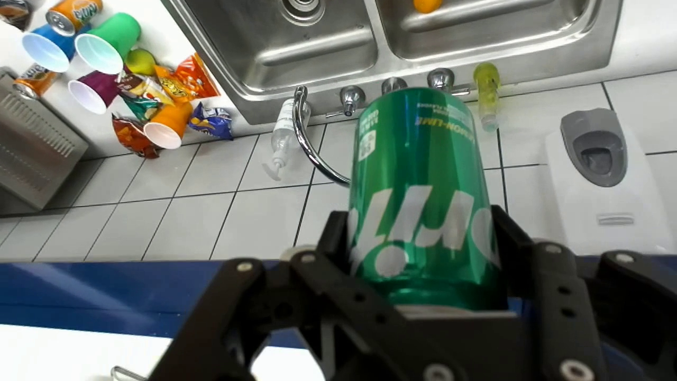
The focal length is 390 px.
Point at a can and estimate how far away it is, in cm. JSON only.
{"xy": [418, 158], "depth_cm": 13.8}
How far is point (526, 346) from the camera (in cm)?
8.6
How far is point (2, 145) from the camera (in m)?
1.110
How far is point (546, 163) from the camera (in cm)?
72.1
